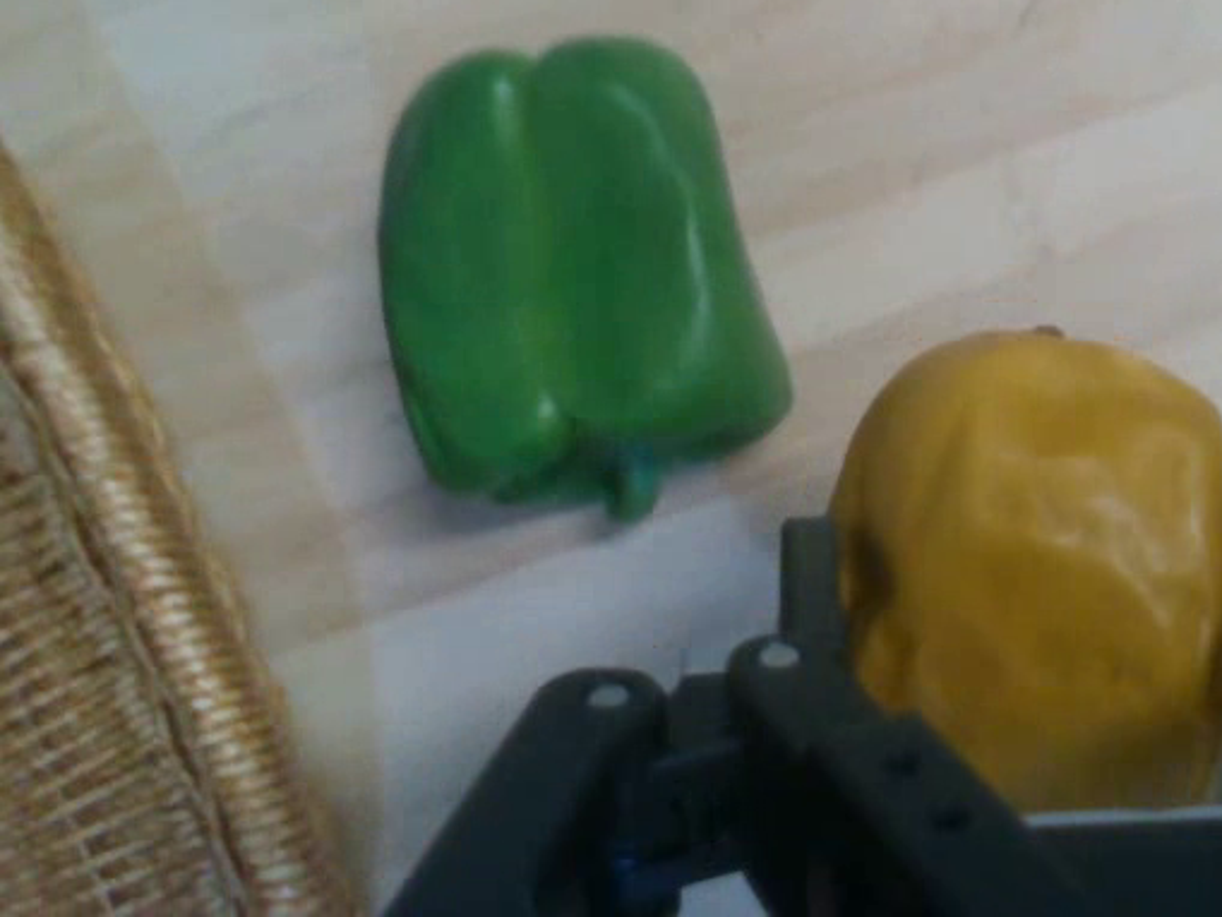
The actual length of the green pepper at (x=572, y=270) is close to 89 mm.
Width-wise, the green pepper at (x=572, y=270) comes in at 62 mm.
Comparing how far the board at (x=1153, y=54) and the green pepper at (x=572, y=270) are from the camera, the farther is the board.
